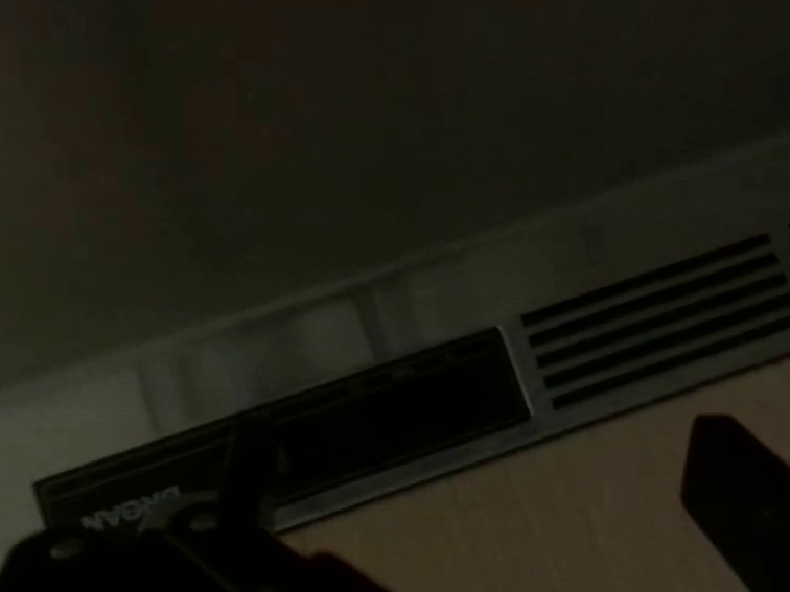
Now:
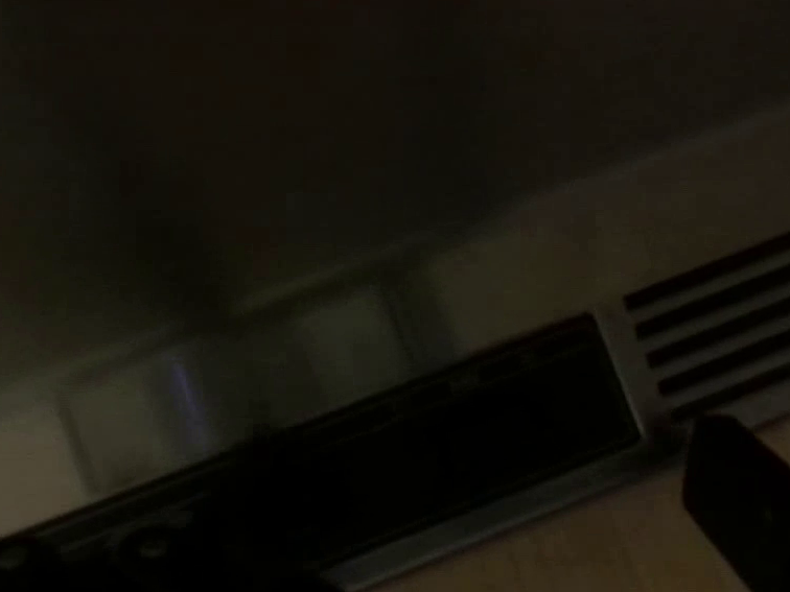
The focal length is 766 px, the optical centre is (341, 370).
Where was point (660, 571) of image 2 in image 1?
[544, 515]
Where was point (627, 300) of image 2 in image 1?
[524, 318]
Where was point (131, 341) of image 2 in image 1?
[171, 335]
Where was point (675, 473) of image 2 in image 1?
[556, 446]
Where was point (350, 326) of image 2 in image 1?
[324, 329]
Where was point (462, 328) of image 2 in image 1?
[403, 333]
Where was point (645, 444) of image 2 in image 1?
[533, 422]
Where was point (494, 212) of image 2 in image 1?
[430, 252]
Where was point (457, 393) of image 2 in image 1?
[398, 379]
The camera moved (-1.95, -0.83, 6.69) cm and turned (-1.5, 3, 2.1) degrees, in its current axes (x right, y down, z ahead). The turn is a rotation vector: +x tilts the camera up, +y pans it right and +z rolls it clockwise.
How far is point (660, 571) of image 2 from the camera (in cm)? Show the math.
Match in image 1: (544, 515)
Lens distortion: small
Without the rotation = (544, 515) rotated by (1.5, -3, -2.1) degrees = (506, 486)
Parallax in x = 506 - 660 = -154 px
Pixels from centre = 506 - 341 = 165 px
Depth = (focal length * move right - pixels from centre * move ahead) / parallax = (766 * (-1.95) - 165 * 6.69) / (-154) = (-1493.7 - 1103.85) / (-154) = -2597.55 / (-154) = 16.9 cm
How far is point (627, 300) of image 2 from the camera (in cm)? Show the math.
Match in image 1: (524, 318)
Lens distortion: small
Without the rotation = (524, 318) rotated by (1.5, -3, -2.1) degrees = (480, 293)
Parallax in x = 480 - 627 = -147 px
Pixels from centre = 480 - 341 = 139 px
Depth = (focal length * move right - pixels from centre * move ahead) / parallax = (766 * (-1.95) - 139 * 6.69) / (-147) = (-1493.7 - 929.91) / (-147) = -2423.61 / (-147) = 16.5 cm
